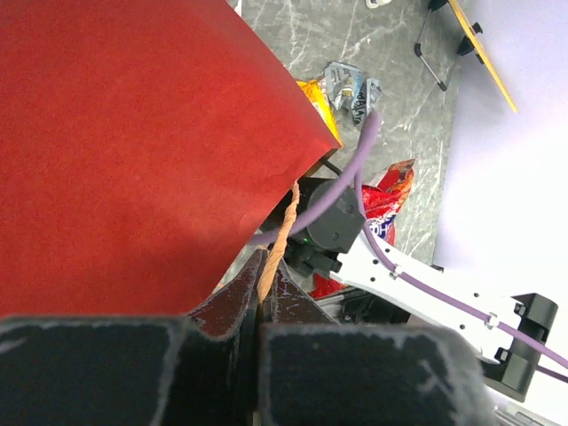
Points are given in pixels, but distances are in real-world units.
The straight-line distance between pixel (541, 167) and pixel (340, 331) is 891 mm.
Looking through the camera, pixel (304, 194) is about 267 mm away.
The distance between the camera and pixel (287, 292) comes out to 105 mm.
Of pixel (391, 209) and pixel (340, 331), the shallower in depth is pixel (340, 331).
distance from pixel (375, 168) to pixel (304, 194) is roughly 451 mm
Measured from the camera, pixel (541, 167) is 731 mm away.
Taking depth into account, pixel (503, 104) and pixel (391, 209) are 471 mm apart.
